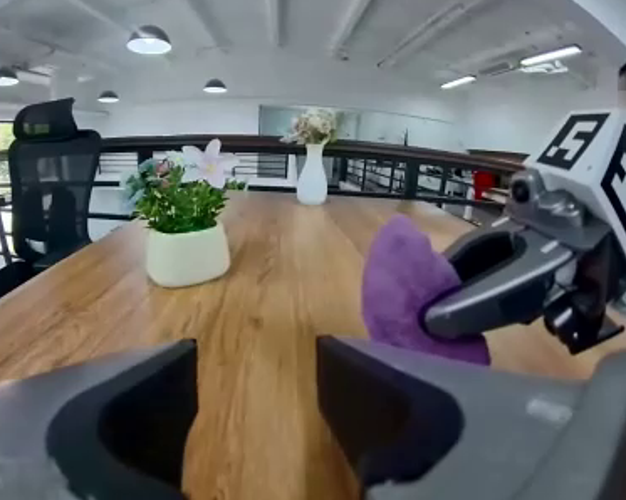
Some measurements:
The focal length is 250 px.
Question: depth of the spot at pixel x=311, y=254 relative to the spot at pixel x=173, y=182, how much more
Answer in millimeters. Return JSON.
Answer: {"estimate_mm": 216}

Question: Please tell me the depth of the potted plant near x=185, y=220 as seen from the camera. Answer in millimeters. Return JSON.
Answer: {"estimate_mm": 305}

Question: The spot at pixel x=165, y=198 is how far from the camera? Answer in millimeters. Return JSON.
Answer: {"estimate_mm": 279}

Question: Report the point-to-point distance between the potted plant near x=185, y=220 and the spot at pixel x=165, y=198. Answer in millimeters. Return JSON.
Answer: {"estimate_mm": 41}

Question: Can you tell how far the spot at pixel x=143, y=212 is from the camera? Answer in millimeters. Return JSON.
Answer: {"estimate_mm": 273}

Question: Please identify which of the spot at pixel x=146, y=284 and the spot at pixel x=113, y=302 is nearest the camera. Return JSON.
Answer: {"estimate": "spot at pixel x=113, y=302"}

Question: What's the range from the camera to the spot at pixel x=203, y=197? Answer in millimeters. Return JSON.
Answer: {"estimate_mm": 309}

